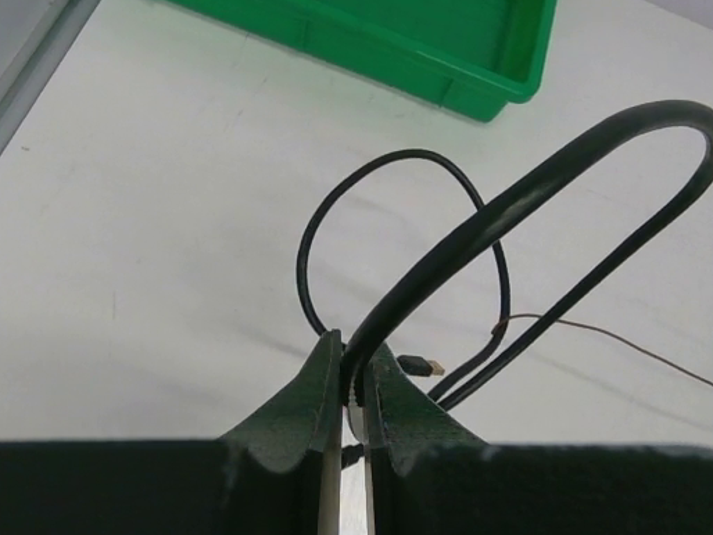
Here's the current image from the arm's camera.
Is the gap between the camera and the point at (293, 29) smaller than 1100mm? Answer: Yes
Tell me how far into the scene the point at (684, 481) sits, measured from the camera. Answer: 31mm
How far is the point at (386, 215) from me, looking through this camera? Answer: 426mm
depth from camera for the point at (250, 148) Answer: 423mm
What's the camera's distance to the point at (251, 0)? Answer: 413mm
